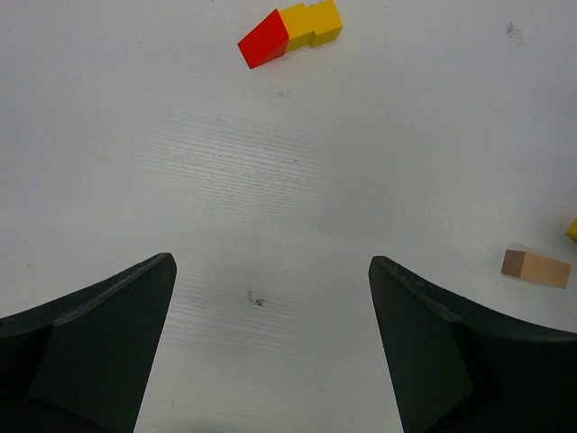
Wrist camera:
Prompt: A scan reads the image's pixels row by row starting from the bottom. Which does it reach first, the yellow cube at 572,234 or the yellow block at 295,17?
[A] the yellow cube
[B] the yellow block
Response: A

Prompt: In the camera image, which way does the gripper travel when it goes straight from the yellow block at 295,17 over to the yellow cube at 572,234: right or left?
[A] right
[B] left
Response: A

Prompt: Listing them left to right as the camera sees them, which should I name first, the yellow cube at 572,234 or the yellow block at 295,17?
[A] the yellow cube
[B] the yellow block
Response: B

